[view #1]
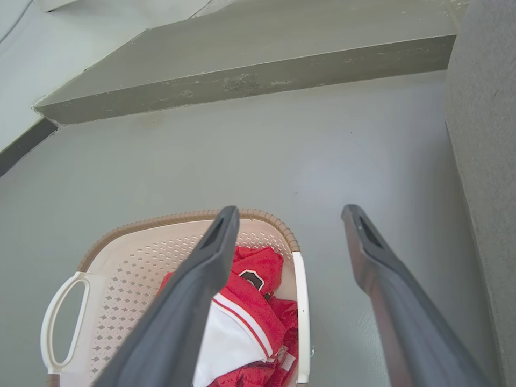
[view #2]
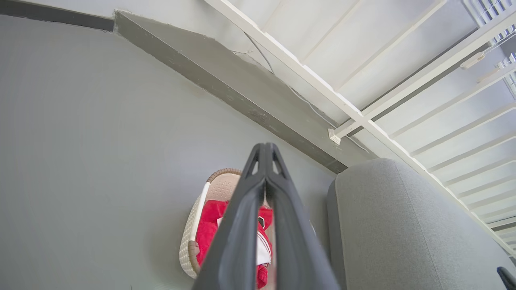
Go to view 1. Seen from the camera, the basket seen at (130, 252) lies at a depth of 387 mm.
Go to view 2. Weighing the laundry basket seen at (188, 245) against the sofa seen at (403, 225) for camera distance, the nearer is the laundry basket.
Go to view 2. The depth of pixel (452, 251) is 433 mm.
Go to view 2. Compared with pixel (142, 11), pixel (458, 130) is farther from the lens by 257 mm.
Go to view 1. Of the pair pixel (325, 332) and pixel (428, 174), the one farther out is pixel (428, 174).
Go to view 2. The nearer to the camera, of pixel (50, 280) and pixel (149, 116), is pixel (50, 280).
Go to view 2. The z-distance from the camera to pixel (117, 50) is 608 mm.
